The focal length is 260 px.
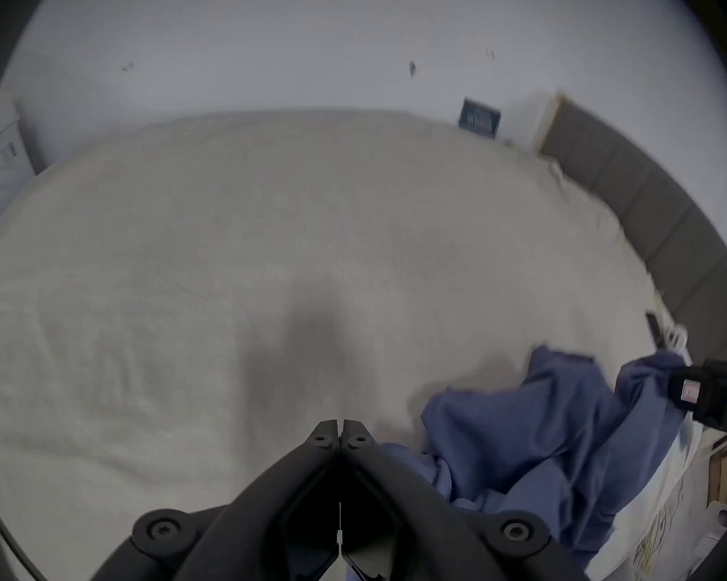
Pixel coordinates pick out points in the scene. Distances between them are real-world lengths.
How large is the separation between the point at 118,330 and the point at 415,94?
40.22 inches

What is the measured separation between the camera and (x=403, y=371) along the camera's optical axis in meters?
0.213

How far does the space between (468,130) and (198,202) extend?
39.29 inches

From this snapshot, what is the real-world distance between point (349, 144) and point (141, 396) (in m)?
0.551

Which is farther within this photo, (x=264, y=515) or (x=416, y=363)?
(x=416, y=363)

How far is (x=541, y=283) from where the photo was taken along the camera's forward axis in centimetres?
33.4

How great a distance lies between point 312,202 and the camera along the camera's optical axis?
1.086ft

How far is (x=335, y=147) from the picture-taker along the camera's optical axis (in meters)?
0.475

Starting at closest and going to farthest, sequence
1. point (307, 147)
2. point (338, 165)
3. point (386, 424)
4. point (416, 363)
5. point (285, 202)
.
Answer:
point (386, 424)
point (416, 363)
point (285, 202)
point (338, 165)
point (307, 147)

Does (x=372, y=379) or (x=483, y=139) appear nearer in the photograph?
(x=372, y=379)

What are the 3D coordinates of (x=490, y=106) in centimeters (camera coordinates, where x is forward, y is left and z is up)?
(77.9, -50.9, 72.3)

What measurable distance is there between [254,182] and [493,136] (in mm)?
1006

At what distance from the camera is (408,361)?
220 mm

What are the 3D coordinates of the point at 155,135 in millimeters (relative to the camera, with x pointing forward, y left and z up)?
(480, 561, 454)

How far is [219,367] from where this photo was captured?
180mm

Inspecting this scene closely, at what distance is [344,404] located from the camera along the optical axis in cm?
18.6

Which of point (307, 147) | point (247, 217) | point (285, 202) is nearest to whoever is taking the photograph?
point (247, 217)

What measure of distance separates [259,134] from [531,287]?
0.598 metres

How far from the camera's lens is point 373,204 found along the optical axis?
13.94 inches

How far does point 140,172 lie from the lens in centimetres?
33.8

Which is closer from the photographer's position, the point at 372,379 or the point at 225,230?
the point at 372,379

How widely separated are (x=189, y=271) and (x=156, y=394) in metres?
0.129

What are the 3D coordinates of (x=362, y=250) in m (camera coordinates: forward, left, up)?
(0.291, 0.000, 0.046)
